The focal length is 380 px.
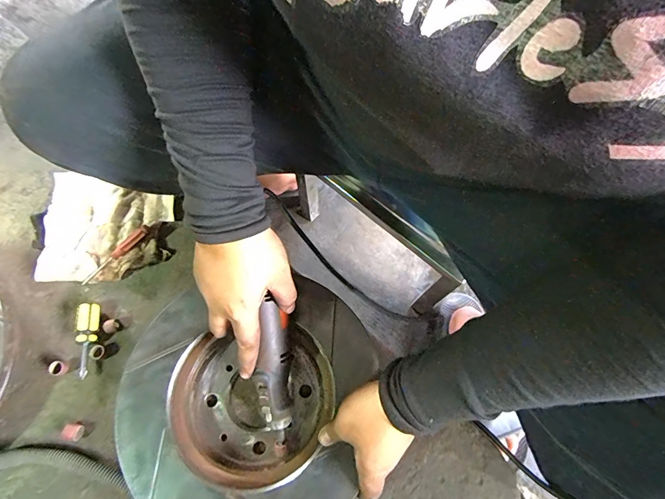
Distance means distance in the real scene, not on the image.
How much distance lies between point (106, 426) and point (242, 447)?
0.487 ft

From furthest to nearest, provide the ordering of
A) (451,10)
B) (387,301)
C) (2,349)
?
(387,301)
(2,349)
(451,10)

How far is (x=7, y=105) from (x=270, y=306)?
278 mm

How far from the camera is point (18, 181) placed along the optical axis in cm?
50.2

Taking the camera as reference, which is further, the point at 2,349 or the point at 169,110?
the point at 2,349

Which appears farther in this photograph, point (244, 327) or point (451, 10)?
point (244, 327)

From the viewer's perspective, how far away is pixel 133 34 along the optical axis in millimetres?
256

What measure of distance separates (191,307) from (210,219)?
13.9cm

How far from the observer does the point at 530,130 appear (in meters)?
0.155

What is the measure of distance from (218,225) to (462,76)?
21.0cm

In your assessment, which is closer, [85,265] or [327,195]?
[85,265]

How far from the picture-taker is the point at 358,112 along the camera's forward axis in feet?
0.751

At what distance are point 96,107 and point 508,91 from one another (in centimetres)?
32.3

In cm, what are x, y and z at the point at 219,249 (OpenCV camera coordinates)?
(-9.0, 0.0, 30.1)

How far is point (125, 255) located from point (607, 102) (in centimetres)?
47.1

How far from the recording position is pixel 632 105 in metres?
0.127

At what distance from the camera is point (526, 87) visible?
0.147 meters

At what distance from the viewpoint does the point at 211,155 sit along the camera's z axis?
0.914 feet

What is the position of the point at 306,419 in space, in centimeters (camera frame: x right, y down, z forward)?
(-2.7, 17.9, 39.6)

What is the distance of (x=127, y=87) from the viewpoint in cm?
32.3

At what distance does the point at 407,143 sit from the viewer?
0.230 m

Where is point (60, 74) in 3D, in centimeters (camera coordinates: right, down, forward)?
(-22.3, -14.3, 30.9)

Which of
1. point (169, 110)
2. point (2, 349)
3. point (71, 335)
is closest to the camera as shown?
point (169, 110)
